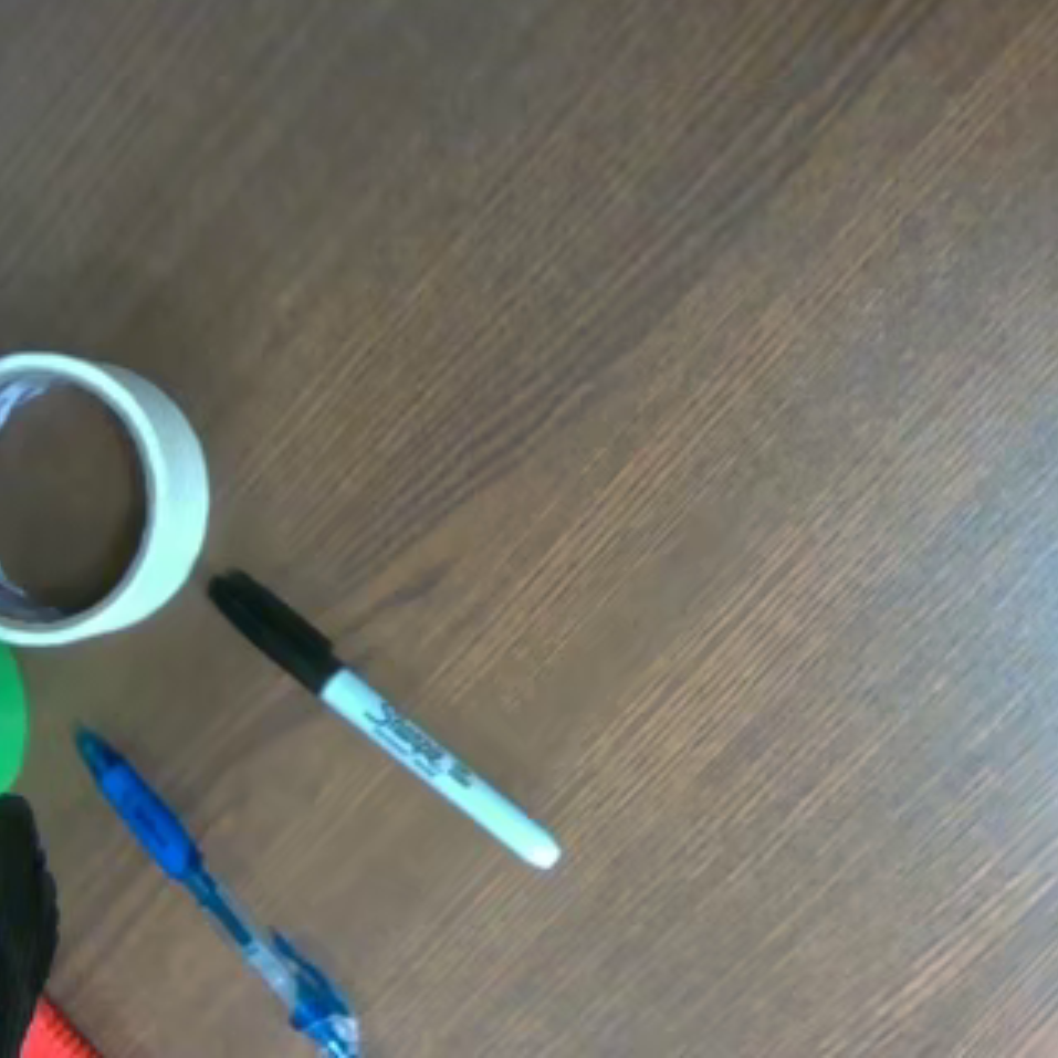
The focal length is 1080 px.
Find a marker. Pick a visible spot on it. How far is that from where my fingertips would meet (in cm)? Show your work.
Where the fingertips would meet: at (568, 852), depth: about 9.5 cm
Marker: at (283, 631), depth: about 33.6 cm
Forward = object depth - fingertip depth = 33.6 - 9.5 = 24.1 cm
Right of the fingertips: about -8.9 cm
Down from the fingertips: about 2.0 cm
Straight-line distance = sqrt(forward^2 + right^2 + down^2) = sqrt(24.1^2 + (-8.9)^2 + 2.0^2) = 25.8 cm
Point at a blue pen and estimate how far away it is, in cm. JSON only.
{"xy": [310, 996], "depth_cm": 33.7}
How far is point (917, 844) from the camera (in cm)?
31.1
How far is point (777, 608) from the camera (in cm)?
31.8
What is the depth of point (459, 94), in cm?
33.4
